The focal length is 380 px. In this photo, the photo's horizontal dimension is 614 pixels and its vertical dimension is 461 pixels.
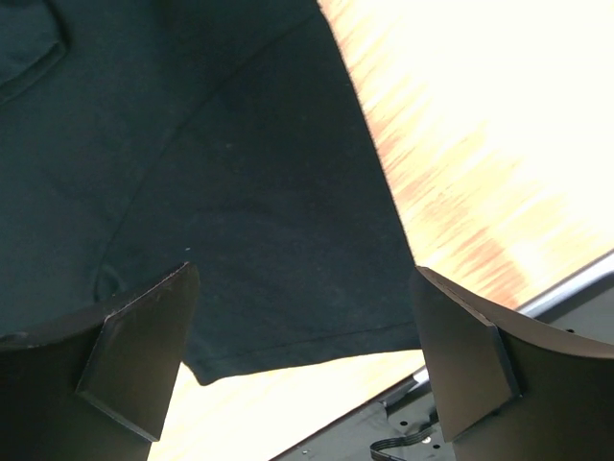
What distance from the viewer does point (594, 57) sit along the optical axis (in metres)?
0.178

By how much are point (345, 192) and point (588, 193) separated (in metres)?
0.135

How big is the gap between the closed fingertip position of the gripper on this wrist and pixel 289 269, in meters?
0.101

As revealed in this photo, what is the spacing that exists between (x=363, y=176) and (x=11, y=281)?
0.891 feet

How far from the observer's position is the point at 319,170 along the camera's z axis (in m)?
0.216

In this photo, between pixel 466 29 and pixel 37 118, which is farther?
pixel 37 118

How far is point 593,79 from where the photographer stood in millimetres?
182

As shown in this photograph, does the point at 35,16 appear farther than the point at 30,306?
No

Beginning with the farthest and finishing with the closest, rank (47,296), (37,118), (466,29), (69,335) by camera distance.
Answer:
1. (47,296)
2. (37,118)
3. (466,29)
4. (69,335)

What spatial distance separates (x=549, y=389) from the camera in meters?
0.065

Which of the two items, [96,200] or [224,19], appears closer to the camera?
[224,19]

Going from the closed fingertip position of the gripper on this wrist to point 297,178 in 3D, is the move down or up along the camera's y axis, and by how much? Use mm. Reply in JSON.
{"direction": "up", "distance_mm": 48}

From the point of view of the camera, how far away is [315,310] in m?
0.263

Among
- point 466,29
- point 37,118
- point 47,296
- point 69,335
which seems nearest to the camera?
point 69,335

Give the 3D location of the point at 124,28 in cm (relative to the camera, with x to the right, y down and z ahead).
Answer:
(-9.5, -10.4, 19.2)

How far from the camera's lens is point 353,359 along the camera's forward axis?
283 millimetres

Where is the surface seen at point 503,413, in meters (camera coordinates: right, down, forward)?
(0.042, 0.039, 0.080)

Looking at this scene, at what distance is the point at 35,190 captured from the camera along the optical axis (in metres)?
0.241

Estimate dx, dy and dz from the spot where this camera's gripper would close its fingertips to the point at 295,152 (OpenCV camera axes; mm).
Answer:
(-5, -62, 64)

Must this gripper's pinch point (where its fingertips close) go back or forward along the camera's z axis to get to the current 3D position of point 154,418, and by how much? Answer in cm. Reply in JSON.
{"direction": "back", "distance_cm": 3.8}

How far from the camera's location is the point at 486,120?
0.641 feet

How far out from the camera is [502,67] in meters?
0.184

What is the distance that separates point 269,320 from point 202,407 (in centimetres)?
12.5

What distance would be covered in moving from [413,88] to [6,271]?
1.009 ft

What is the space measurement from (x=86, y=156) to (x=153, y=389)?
0.568 feet

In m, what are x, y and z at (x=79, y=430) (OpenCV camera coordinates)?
(-0.047, 0.041, 0.076)

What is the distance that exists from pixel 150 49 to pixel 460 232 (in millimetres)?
203
